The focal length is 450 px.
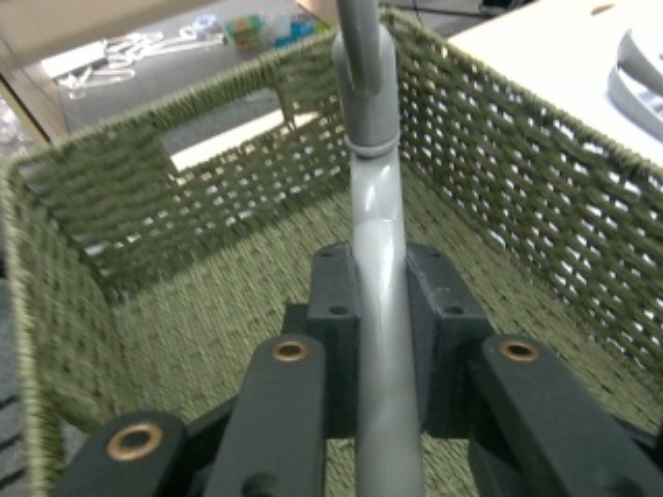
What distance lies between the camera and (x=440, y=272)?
95mm

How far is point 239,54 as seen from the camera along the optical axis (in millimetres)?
1892

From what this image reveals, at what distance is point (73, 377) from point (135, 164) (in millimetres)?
133

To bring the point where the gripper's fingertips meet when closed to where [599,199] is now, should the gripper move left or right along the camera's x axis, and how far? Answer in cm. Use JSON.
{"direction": "right", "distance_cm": 11.4}

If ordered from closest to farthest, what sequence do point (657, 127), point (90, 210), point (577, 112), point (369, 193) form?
point (369, 193) < point (90, 210) < point (657, 127) < point (577, 112)

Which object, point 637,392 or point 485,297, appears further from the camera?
point 485,297

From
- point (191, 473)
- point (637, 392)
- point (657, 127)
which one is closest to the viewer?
point (191, 473)

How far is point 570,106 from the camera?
39.8cm

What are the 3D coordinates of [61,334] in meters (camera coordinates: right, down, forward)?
(-0.122, 0.039, 0.204)

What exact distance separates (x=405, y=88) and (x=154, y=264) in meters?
0.218

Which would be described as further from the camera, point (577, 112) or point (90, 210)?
point (577, 112)

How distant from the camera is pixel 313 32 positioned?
6.269ft

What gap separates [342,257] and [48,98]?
1.966 m

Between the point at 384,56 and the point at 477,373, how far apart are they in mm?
72

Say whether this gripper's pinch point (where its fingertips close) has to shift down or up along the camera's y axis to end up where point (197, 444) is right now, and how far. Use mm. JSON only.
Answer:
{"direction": "down", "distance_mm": 21}

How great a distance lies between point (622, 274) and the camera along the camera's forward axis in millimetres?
216

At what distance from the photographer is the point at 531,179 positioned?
24.6cm

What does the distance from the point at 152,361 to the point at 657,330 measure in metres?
0.280

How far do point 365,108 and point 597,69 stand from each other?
0.424 m

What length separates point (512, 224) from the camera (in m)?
0.276

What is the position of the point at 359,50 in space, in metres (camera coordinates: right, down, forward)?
(0.006, -0.041, 0.093)

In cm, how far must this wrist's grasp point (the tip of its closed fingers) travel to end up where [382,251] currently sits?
0.8

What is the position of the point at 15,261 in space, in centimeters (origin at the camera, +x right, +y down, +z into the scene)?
(-13.7, 0.6, 19.7)

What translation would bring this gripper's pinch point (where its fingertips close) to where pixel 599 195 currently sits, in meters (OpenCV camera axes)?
(0.114, -0.032, 0.094)

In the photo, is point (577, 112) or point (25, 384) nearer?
point (25, 384)

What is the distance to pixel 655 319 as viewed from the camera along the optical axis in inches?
8.36

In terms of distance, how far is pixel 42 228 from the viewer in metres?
0.245
